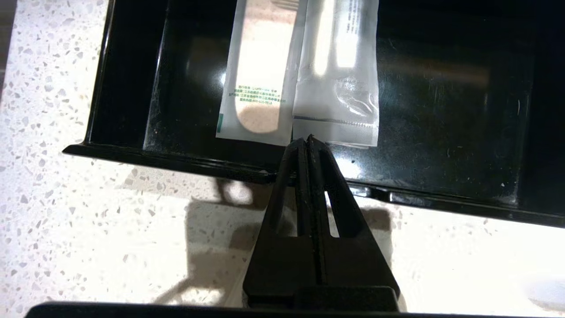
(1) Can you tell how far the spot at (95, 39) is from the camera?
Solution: around 17.7cm
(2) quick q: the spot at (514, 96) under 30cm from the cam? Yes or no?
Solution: yes
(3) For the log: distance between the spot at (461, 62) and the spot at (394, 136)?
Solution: around 5.6cm
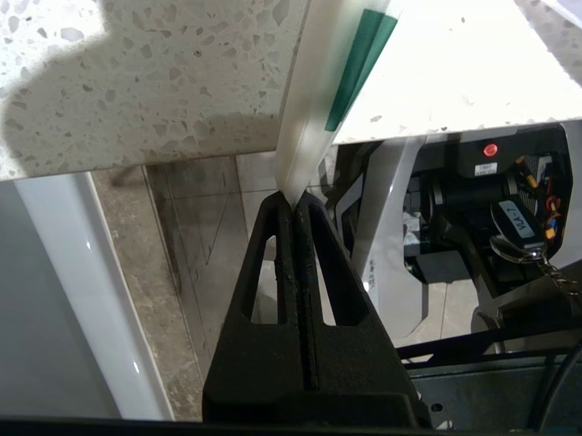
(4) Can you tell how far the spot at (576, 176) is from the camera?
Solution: around 79.4cm
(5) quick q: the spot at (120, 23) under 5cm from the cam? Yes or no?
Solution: no
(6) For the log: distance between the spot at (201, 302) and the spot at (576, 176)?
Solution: around 73.9cm
